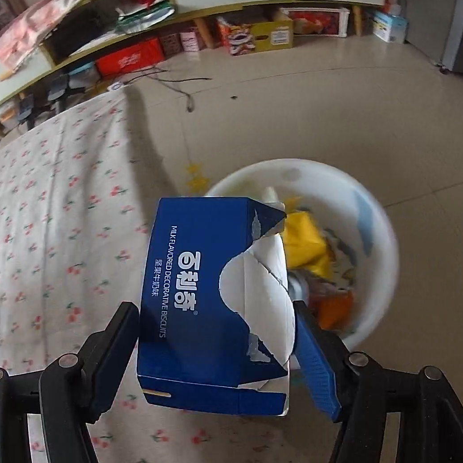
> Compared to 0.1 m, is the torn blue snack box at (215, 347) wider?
Nope
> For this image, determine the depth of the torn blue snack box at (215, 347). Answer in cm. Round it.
About 10 cm
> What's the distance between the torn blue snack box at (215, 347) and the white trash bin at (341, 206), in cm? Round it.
About 22 cm
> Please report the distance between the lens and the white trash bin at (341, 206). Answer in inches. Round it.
About 10 in
